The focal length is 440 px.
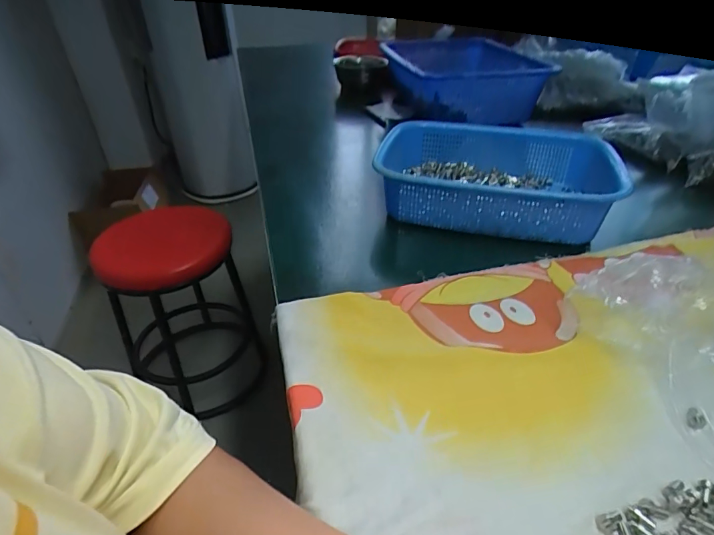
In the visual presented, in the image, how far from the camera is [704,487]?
273mm

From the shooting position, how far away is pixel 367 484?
0.920ft

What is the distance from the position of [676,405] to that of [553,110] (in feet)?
2.15

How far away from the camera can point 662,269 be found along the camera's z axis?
0.36 m

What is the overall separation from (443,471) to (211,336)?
1411 millimetres

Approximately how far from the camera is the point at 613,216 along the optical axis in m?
0.73

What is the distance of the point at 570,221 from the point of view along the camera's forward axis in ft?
1.53

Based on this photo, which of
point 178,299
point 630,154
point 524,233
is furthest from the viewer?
point 178,299

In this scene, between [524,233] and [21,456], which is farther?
[524,233]

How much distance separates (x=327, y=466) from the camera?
0.29m

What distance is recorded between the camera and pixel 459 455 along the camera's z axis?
0.29 metres

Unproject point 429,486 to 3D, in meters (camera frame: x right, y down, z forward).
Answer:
(0.045, 0.137, 0.277)

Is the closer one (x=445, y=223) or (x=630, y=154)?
(x=445, y=223)

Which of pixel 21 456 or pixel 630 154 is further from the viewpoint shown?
pixel 630 154

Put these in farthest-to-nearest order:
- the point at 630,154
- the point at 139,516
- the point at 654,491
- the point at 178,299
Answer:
the point at 178,299 > the point at 630,154 > the point at 654,491 > the point at 139,516

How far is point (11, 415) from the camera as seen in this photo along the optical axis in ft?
0.65

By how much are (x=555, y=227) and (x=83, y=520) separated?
464 mm

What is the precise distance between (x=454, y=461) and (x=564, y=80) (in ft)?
2.55

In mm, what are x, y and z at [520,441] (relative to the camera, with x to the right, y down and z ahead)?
(110, 117, 299)

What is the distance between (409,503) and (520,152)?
1.594 feet

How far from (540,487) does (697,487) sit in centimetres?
9.6

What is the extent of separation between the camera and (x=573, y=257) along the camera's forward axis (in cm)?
47.9

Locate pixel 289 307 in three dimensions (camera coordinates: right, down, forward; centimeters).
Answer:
(-6.5, 3.9, 43.1)
